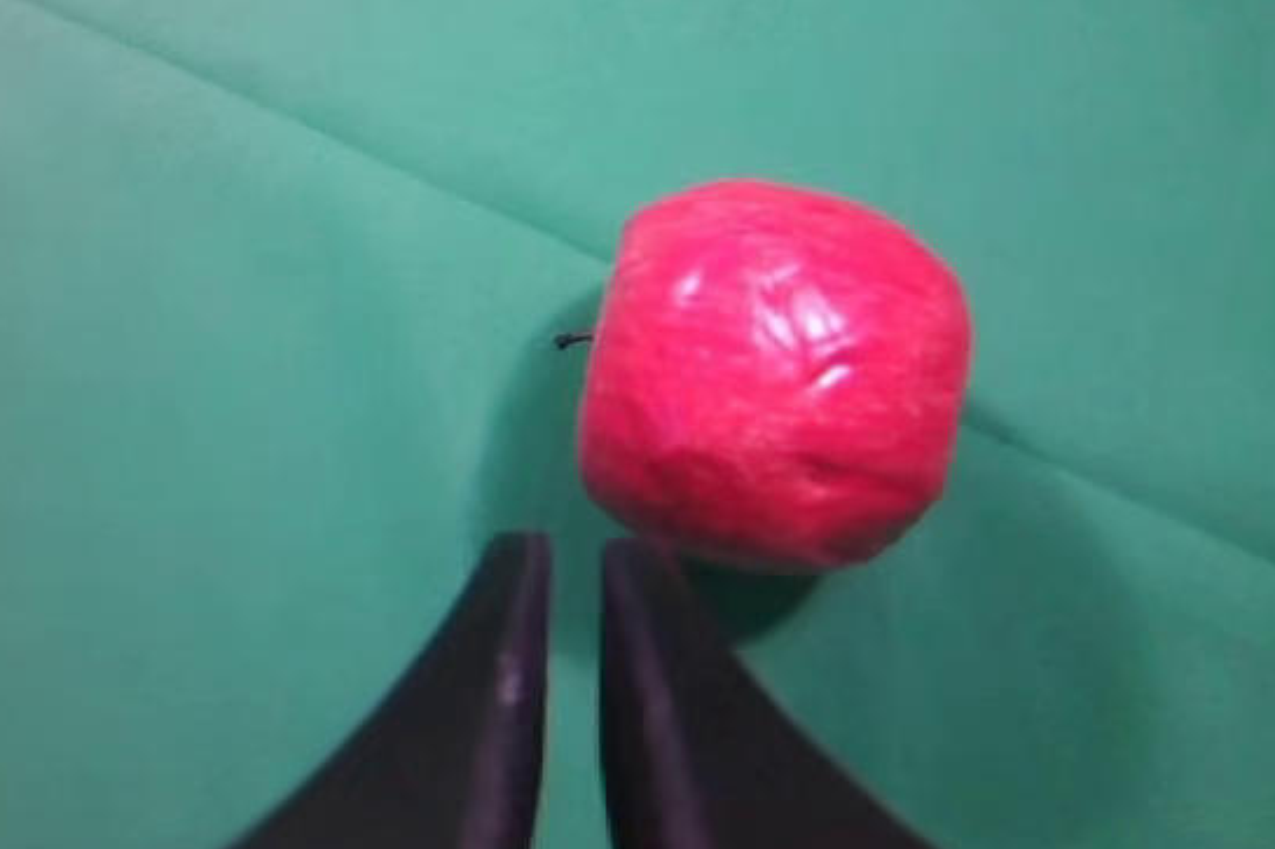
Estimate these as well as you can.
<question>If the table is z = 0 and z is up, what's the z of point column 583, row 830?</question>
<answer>Around 0.0 cm</answer>
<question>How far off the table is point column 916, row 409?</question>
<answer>Around 7.2 cm</answer>
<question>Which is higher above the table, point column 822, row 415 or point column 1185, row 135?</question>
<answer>Point column 822, row 415</answer>
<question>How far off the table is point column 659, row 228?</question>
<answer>Around 6.3 cm</answer>
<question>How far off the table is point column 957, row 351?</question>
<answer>Around 6.6 cm</answer>
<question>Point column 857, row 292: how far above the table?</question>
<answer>Around 7.4 cm</answer>
